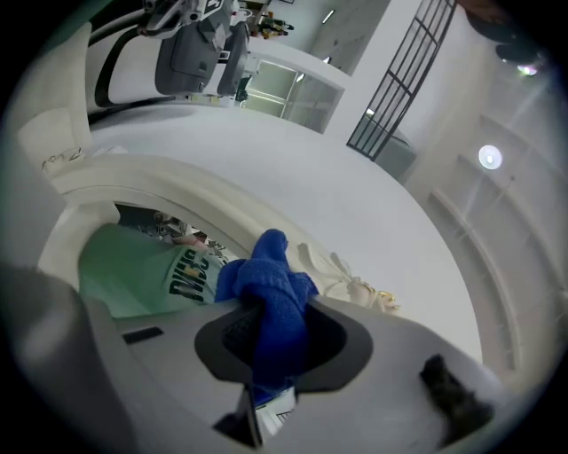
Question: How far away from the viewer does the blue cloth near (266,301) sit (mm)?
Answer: Approximately 66 mm.

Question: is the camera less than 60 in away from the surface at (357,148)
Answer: No.

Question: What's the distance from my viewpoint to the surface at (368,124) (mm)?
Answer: Approximately 1826 mm.

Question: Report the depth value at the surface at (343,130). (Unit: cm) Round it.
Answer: Approximately 176 cm.

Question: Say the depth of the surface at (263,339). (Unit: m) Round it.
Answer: Approximately 0.06 m.

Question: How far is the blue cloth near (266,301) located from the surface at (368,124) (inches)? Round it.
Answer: Approximately 117 in.

